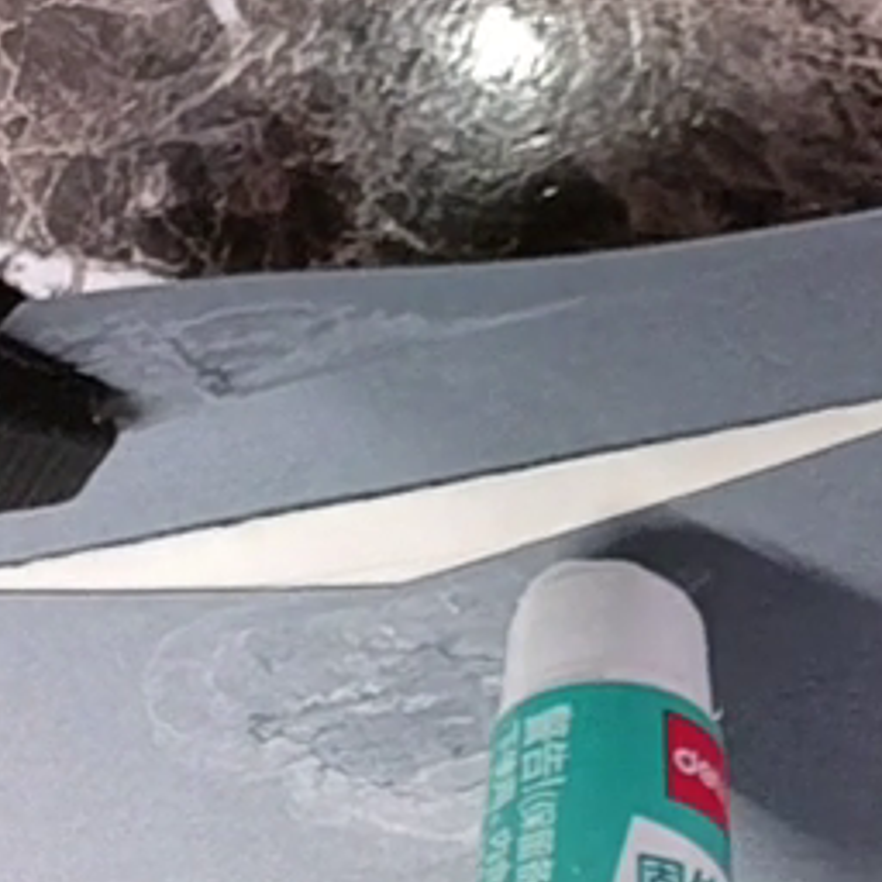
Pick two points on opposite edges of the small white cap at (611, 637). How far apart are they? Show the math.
True size: about 2.0 cm
Edge pixels: (508, 637), (704, 637)
Size in the image = 704 - 508 = 196 px
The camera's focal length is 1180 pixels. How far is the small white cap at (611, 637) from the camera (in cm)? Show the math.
Distance = focal length * true size / size in the image = 1180 * 2.0 / 196 = 12.0 cm
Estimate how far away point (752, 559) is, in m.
0.128
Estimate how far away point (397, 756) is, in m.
0.141
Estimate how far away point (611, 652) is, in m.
0.110
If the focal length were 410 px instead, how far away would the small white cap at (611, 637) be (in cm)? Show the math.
Distance = focal length * true size / size in the image = 410 * 2.0 / 196 = 4.2 cm
